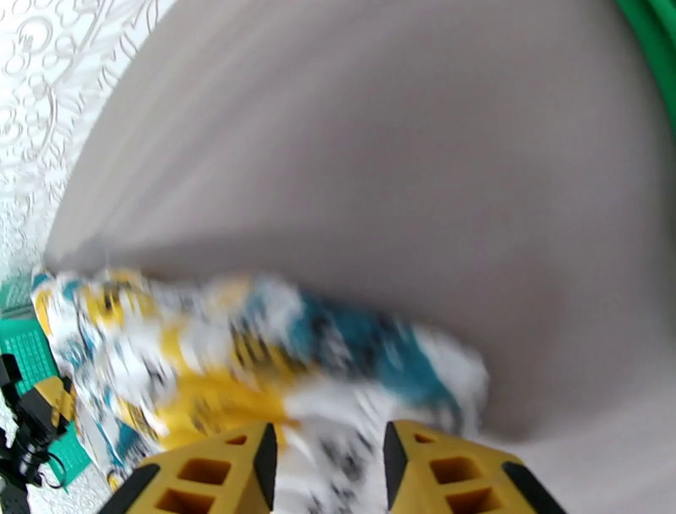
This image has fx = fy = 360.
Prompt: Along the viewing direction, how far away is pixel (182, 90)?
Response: The depth of pixel (182, 90) is 129mm.

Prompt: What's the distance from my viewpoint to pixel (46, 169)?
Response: The distance between the camera and pixel (46, 169) comes out to 225mm.

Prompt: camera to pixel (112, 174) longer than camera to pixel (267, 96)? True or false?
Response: true

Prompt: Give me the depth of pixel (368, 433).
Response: From the viewpoint of this photo, pixel (368, 433) is 93mm away.

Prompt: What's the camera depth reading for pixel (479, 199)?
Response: In this image, the depth of pixel (479, 199) is roughly 80mm.

